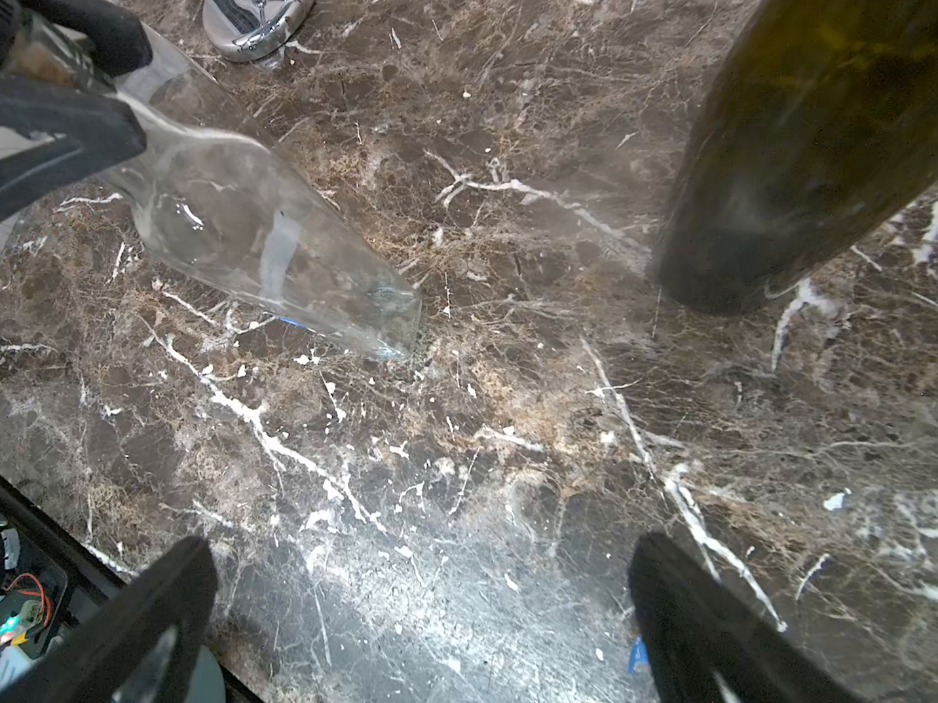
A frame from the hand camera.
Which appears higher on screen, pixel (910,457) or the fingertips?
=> pixel (910,457)
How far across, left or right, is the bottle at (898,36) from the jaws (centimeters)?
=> right: 10.7
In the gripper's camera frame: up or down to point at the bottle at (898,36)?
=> up
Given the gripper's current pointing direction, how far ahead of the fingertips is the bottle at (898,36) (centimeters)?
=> 5.3
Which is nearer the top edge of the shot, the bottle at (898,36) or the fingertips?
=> the bottle at (898,36)
